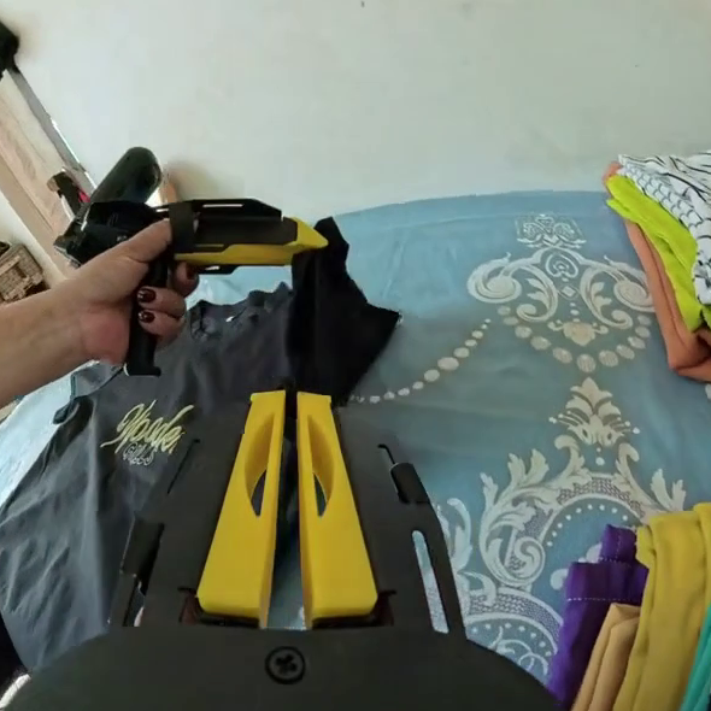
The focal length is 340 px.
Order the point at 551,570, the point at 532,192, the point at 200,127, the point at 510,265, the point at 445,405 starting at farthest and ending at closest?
the point at 200,127 → the point at 532,192 → the point at 510,265 → the point at 445,405 → the point at 551,570

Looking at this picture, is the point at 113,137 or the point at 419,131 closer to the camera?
the point at 419,131

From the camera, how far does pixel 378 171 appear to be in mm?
980

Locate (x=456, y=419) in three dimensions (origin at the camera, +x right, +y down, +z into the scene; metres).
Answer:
(0.124, 0.074, 0.400)

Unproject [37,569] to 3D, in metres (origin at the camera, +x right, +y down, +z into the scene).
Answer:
(-0.560, 0.373, 0.339)

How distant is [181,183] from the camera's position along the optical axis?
1249mm

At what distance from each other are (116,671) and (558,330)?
550mm

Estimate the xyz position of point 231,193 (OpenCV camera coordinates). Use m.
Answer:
(-0.460, -0.659, 1.214)

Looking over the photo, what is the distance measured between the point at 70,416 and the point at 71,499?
13.72 inches

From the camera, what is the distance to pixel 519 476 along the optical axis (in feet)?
1.04

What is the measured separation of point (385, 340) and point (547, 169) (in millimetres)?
745

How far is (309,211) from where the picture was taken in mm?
1157

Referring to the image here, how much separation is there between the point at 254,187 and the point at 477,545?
1293 mm

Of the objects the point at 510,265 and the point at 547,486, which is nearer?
the point at 547,486

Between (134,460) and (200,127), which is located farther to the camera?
(200,127)

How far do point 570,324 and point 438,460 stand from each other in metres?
0.29

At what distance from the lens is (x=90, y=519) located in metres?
0.41

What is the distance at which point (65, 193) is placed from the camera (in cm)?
136.1

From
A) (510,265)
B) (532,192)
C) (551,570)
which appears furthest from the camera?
(532,192)

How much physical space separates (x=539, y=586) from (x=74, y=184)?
2409 mm

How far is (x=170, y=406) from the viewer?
605mm

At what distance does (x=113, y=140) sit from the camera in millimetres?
1166

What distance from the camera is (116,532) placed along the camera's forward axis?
1.254 ft
